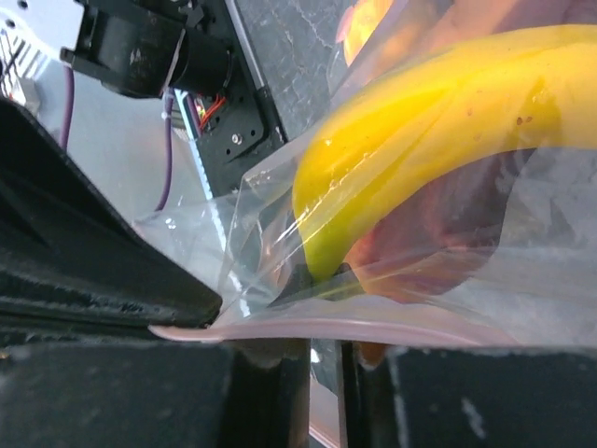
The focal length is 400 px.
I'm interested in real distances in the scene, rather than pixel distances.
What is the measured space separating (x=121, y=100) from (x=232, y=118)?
0.23 m

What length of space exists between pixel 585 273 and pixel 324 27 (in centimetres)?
29.4

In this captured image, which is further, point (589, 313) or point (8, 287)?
point (589, 313)

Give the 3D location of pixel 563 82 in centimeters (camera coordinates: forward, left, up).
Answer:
(9.6, -6.7, 3.5)

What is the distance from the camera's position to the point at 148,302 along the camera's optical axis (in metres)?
0.09

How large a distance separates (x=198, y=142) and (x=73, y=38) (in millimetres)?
170

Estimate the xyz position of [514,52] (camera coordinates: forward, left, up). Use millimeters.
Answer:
(99, -56, 44)

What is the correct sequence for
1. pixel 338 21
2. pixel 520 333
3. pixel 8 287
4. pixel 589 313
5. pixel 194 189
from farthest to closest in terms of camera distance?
pixel 194 189 → pixel 338 21 → pixel 520 333 → pixel 589 313 → pixel 8 287

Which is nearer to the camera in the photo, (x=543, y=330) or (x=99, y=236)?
(x=99, y=236)

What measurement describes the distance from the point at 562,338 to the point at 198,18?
470 millimetres

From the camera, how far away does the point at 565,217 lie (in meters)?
0.26

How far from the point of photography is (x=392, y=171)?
109 millimetres

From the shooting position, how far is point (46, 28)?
0.32 meters

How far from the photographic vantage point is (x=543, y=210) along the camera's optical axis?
262 mm

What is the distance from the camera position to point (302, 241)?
119 mm

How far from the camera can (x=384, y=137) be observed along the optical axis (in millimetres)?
109

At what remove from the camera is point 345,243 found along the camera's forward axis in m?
0.12

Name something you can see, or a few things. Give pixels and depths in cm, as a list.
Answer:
- pink zipper (401, 328): 8.5 cm
